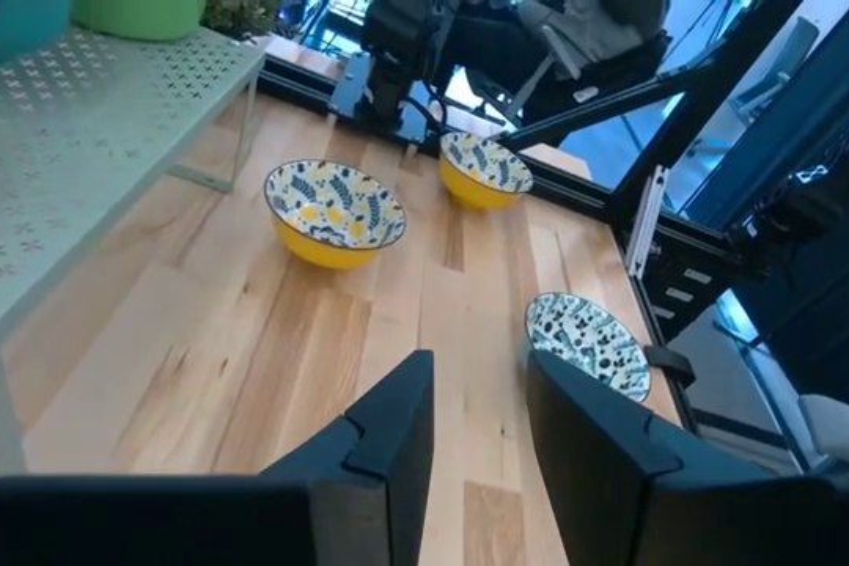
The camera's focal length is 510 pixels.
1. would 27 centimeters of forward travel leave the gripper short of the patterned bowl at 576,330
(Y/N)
Y.
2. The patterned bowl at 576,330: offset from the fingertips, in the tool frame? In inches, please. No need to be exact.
5 inches to the right; 6 inches down; 13 inches forward.
